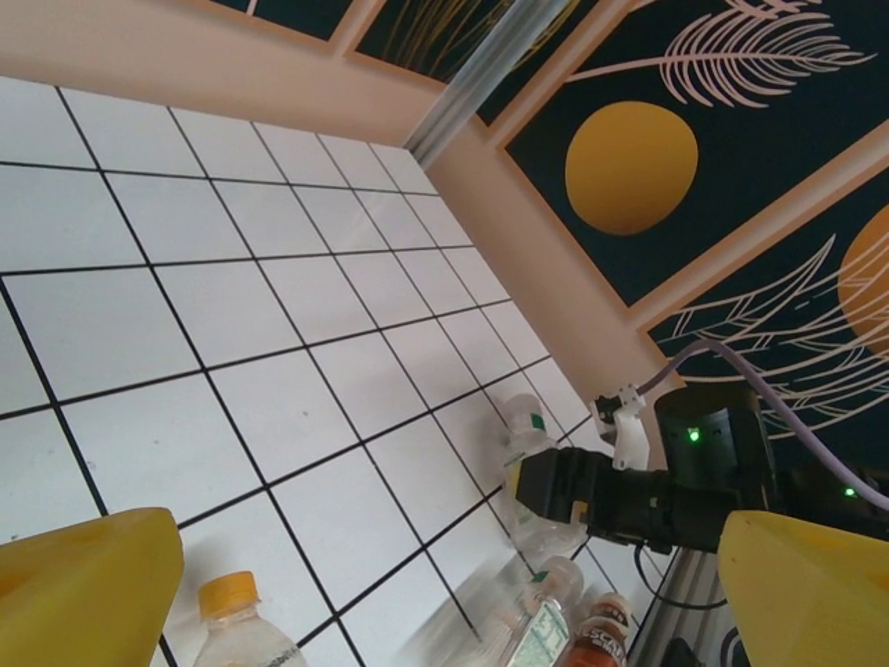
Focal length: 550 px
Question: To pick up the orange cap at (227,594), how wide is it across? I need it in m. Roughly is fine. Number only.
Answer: 0.02

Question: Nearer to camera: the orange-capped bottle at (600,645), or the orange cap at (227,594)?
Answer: orange cap

